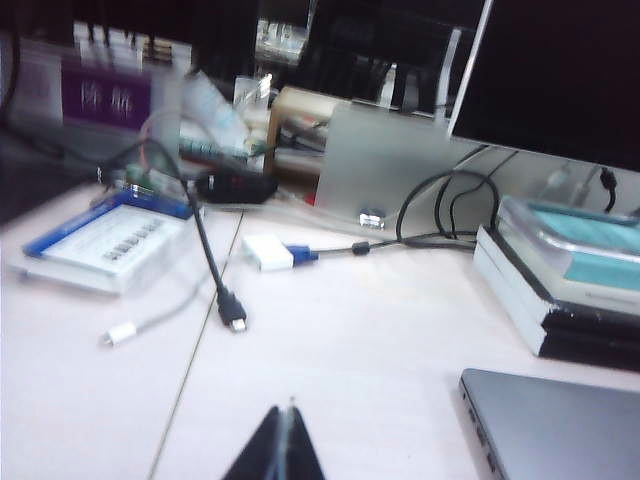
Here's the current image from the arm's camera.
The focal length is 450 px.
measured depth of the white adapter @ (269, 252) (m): 0.502
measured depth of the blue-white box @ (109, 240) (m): 0.439
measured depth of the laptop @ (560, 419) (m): 0.352
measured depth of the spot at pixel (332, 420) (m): 0.322
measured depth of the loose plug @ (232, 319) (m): 0.389
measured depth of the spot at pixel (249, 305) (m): 0.427
